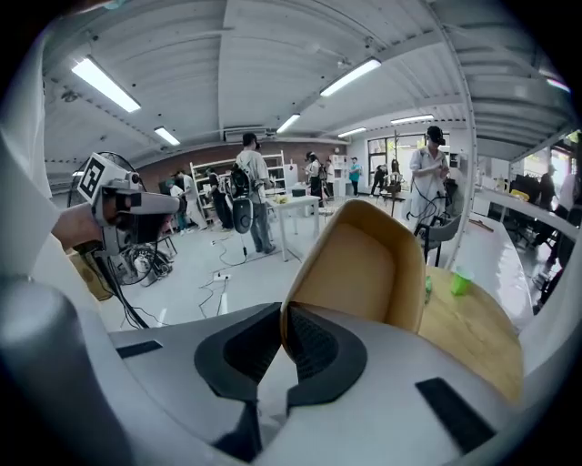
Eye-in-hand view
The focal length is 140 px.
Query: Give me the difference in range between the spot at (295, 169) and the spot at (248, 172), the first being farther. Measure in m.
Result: 3.11 m
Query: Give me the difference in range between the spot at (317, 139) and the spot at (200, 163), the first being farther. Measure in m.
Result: 1.00 m
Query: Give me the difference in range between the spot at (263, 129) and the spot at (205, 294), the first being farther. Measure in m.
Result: 2.30 m
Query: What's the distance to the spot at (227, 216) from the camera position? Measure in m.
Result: 3.19 m
